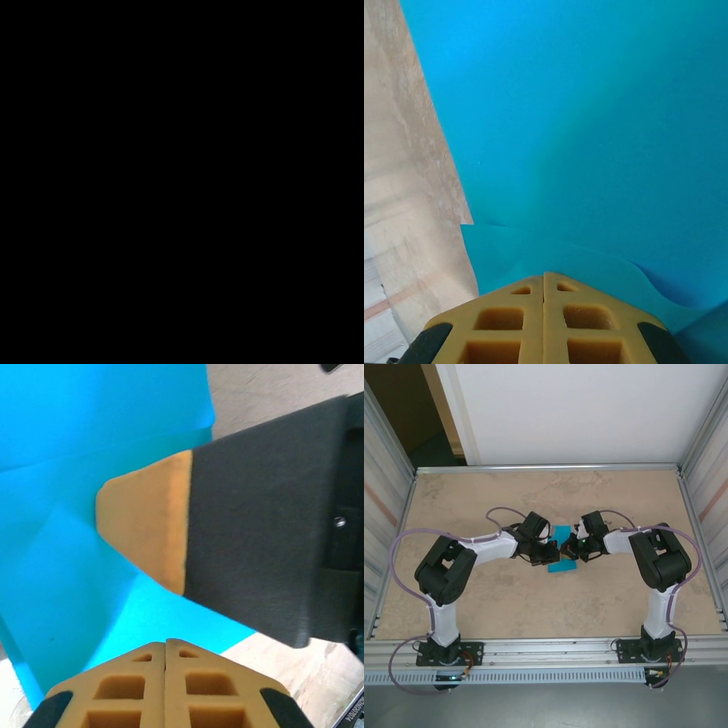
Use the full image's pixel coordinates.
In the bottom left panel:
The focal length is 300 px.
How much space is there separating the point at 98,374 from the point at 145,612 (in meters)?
0.087

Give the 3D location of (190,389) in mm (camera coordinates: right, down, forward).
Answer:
(3, -59, 113)

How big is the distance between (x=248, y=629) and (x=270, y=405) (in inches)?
4.70

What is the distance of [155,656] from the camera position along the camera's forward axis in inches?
3.14

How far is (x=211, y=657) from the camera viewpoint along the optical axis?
7.9cm

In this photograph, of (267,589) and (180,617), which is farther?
(180,617)

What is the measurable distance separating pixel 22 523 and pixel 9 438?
2.4 centimetres

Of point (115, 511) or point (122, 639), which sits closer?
point (115, 511)

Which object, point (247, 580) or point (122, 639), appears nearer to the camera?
point (247, 580)

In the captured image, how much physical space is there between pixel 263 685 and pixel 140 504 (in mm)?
51

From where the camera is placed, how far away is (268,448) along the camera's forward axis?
67 millimetres

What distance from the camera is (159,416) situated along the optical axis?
0.107m

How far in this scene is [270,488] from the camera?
0.225 ft

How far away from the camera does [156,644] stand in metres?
0.087

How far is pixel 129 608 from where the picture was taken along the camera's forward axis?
118mm

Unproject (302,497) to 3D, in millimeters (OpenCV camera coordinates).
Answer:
(26, -11, 68)

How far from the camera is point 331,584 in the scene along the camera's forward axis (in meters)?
0.078
